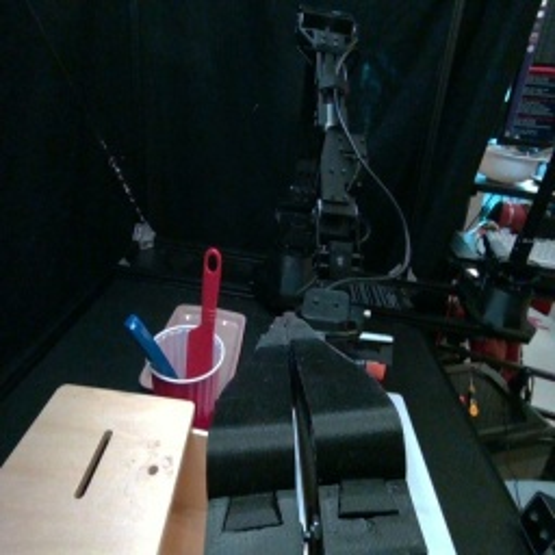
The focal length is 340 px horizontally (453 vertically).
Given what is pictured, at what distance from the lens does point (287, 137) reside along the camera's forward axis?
83.6 cm

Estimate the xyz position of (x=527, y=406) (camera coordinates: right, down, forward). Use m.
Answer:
(0.603, 0.222, 0.798)

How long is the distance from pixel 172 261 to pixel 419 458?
641 mm

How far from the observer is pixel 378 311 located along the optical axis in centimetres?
75.3

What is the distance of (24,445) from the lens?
0.965 ft

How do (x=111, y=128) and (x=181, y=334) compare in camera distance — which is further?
(x=111, y=128)

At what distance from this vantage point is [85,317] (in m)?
0.647

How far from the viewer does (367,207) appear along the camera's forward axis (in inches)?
34.28

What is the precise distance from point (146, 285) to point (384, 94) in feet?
2.141

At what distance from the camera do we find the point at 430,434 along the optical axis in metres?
0.506

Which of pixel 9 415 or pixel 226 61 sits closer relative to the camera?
pixel 9 415

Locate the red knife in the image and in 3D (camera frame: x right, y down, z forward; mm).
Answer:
(213, 293), at (-84, 10, 434)

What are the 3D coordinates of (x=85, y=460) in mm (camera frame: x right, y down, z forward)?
(-169, 117, 290)

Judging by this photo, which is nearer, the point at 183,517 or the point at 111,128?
the point at 183,517

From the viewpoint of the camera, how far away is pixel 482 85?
2.577ft

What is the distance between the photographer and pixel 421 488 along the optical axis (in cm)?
42.9

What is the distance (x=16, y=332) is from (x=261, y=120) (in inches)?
23.76

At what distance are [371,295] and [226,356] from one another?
15.46 inches
